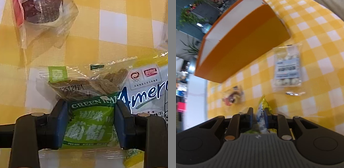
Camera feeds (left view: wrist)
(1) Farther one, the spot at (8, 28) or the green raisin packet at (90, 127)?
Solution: spot at (8, 28)
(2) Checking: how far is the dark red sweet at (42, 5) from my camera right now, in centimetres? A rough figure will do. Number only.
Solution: 16
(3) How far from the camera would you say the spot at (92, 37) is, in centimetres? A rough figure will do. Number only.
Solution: 20
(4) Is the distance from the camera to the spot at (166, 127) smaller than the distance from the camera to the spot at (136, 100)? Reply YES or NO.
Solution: YES
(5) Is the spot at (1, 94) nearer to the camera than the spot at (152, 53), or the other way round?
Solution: spot at (1, 94)
